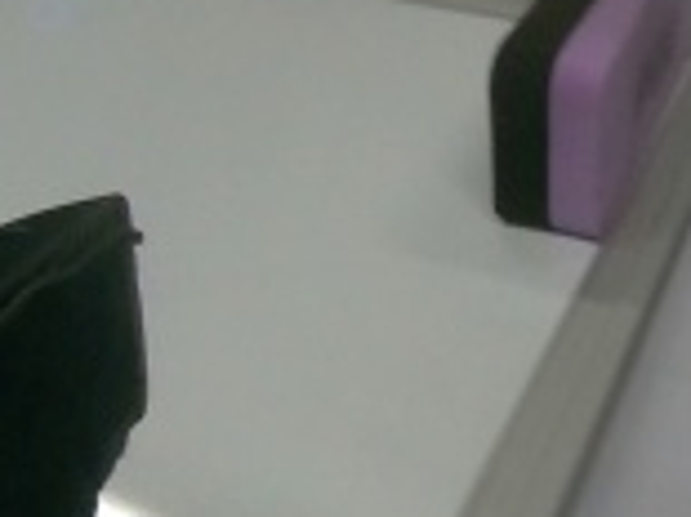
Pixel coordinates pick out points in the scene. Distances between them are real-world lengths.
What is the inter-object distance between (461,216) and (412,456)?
7.7 cm

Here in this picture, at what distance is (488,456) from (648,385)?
0.045m

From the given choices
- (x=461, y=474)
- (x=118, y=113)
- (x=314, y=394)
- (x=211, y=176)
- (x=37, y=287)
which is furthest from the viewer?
(x=118, y=113)

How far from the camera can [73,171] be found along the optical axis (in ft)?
0.954

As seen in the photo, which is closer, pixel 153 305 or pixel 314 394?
pixel 314 394

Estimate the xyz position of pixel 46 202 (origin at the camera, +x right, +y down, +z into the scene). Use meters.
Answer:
(-0.079, -0.016, 0.280)

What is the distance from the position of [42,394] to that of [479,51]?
26.2cm

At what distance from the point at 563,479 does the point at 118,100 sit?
0.642 ft

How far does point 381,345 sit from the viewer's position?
0.224m

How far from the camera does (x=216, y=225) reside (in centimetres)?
26.5

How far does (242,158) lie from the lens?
28.6 centimetres

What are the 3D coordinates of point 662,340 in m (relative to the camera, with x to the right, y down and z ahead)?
(0.076, 0.020, 0.225)

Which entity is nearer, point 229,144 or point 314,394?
point 314,394

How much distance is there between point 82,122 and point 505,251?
143 millimetres

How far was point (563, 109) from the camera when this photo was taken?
222mm

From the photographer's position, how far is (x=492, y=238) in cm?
24.7

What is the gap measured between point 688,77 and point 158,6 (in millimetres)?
195

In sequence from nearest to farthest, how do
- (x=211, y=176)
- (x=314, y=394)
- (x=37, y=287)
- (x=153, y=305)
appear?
(x=37, y=287)
(x=314, y=394)
(x=153, y=305)
(x=211, y=176)

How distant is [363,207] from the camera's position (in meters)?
0.263

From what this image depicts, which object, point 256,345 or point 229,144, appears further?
point 229,144

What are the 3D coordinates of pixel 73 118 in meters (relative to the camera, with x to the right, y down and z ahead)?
(-0.082, -0.044, 0.312)

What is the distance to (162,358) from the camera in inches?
9.07

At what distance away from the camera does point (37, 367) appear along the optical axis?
0.077 meters
